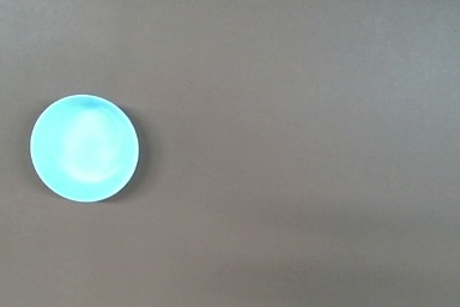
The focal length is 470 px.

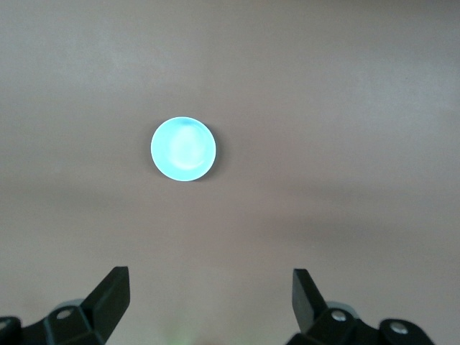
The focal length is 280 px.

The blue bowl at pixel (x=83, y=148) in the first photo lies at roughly fifty-five centimetres from the camera.
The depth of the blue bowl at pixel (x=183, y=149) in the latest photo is fifty-five centimetres.
